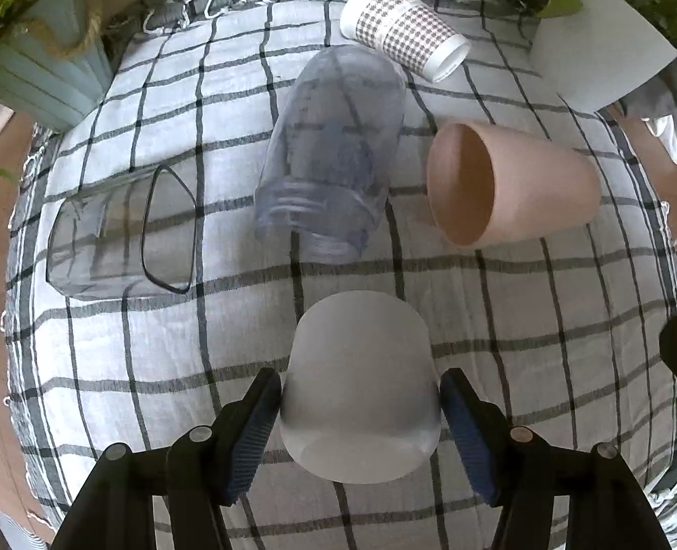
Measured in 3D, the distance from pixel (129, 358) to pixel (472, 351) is 0.22 metres.
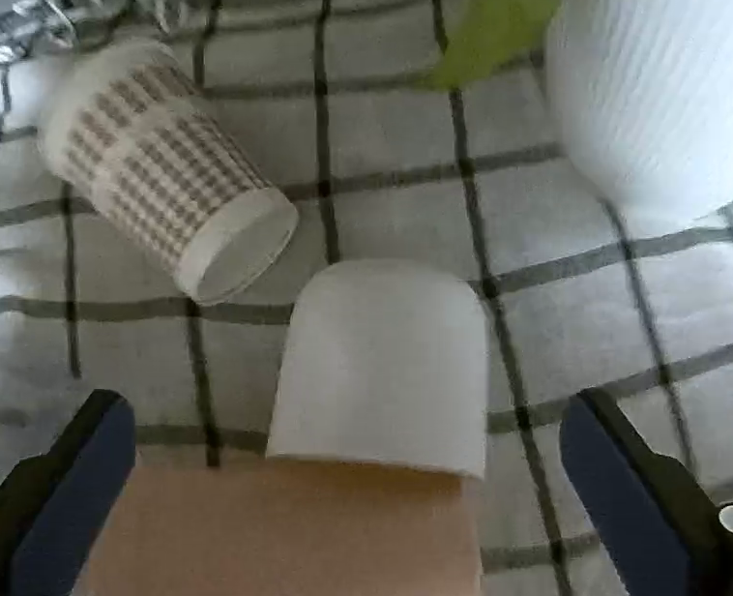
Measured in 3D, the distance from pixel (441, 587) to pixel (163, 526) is 0.08 metres.
